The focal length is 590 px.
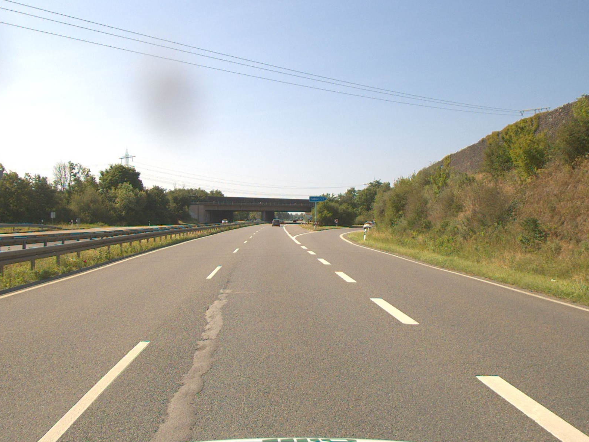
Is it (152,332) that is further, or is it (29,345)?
(152,332)

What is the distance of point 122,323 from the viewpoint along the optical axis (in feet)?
28.3

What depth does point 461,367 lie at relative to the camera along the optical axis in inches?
251

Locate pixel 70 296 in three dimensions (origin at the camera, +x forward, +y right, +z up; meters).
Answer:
(11.54, -4.38, -1.41)

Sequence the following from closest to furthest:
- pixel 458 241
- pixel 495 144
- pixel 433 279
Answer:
pixel 433 279, pixel 458 241, pixel 495 144

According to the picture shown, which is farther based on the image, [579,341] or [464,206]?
[464,206]

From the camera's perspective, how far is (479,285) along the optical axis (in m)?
15.6

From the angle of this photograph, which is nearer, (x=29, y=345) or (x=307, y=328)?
(x=29, y=345)

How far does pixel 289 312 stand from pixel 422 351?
128 inches

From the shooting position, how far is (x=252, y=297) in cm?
1179

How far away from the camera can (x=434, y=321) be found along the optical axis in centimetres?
947

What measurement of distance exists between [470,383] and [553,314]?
6020 millimetres

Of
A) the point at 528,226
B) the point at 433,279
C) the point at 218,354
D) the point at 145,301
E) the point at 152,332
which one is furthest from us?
the point at 528,226

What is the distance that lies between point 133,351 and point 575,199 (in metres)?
21.0

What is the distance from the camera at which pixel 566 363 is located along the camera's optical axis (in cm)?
672

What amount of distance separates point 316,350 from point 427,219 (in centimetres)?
3613

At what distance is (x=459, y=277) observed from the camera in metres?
18.1

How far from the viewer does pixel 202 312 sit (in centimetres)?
982

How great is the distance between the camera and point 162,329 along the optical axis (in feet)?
26.6

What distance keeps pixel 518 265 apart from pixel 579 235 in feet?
7.27

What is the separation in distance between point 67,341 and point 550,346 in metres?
6.12

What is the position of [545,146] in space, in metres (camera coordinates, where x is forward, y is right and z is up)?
(29.42, 12.25, 3.48)

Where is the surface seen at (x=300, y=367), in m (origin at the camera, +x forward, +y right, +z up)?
(6.27, 0.06, -1.47)
